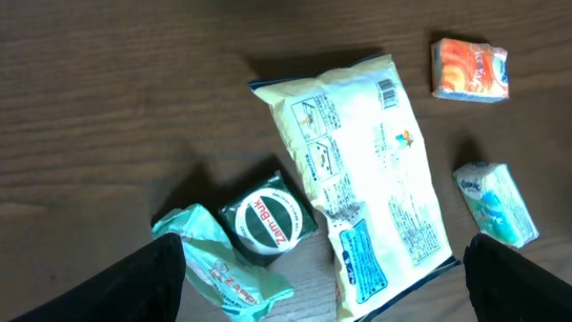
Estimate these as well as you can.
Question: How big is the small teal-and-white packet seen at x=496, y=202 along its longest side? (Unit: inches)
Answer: 3 in

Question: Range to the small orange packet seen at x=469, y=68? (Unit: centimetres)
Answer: 31 cm

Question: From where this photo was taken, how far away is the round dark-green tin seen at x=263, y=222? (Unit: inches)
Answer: 11 in

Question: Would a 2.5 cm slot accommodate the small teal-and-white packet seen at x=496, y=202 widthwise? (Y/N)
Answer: N

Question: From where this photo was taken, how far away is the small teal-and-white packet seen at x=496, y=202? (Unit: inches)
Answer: 12 in

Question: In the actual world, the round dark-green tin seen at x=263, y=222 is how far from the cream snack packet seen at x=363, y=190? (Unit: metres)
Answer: 0.09 m

